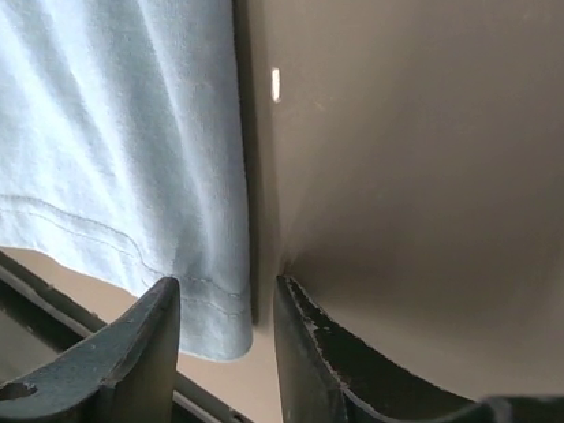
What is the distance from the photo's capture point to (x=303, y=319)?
11.0 cm

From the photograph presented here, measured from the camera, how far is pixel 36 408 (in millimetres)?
60

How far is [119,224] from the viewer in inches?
6.86

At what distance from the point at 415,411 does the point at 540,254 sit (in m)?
0.057

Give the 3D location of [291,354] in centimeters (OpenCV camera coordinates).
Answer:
(0.2, 2.9, 11.1)

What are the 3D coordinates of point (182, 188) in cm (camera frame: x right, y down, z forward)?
(-2.8, -0.6, 15.0)

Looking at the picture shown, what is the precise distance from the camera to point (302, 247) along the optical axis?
0.143 metres

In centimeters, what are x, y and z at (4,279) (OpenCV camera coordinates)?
(-15.0, 3.7, 27.7)

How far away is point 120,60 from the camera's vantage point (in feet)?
0.466

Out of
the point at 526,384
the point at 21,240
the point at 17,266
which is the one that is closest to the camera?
the point at 526,384

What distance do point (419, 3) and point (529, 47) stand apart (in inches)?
0.84

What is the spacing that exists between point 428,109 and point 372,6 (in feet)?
0.077

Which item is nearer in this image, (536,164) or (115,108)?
(536,164)

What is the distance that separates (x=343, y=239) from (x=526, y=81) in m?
0.055

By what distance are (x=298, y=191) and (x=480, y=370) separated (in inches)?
2.36

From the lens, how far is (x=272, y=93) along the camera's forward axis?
12.9cm

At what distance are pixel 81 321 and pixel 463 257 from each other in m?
0.185

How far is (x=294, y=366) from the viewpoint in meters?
0.105

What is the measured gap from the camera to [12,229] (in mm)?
210

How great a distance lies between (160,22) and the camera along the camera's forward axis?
127 millimetres

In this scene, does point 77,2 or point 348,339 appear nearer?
point 348,339

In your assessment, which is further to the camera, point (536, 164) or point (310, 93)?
point (310, 93)

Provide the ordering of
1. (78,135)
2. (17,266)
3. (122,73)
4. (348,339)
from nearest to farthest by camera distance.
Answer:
(348,339)
(122,73)
(78,135)
(17,266)
